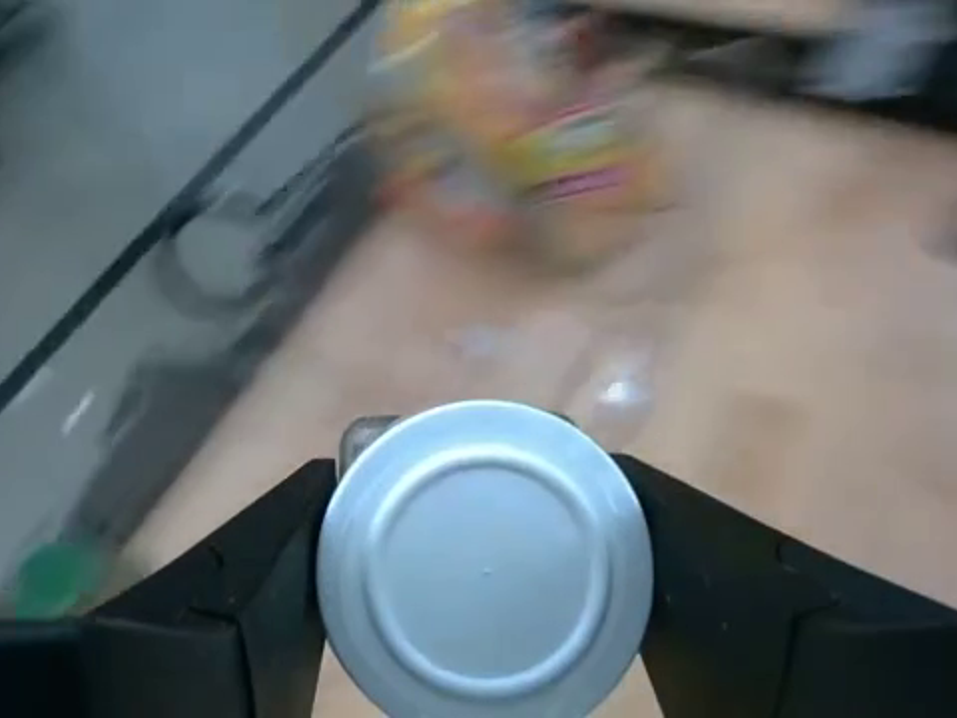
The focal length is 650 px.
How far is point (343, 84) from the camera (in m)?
1.995
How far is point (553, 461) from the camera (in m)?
0.082
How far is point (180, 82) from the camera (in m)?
2.146
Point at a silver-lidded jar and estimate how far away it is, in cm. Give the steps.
Location: (483, 553)
Endpoints: (318, 559), (652, 559)
Apparent span = 652 - 318 = 334 px
Physical span ≈ 4.2 cm
Distance = focal length · physical span / apparent span = 650 · 4.2 / 334 = 8.2 cm
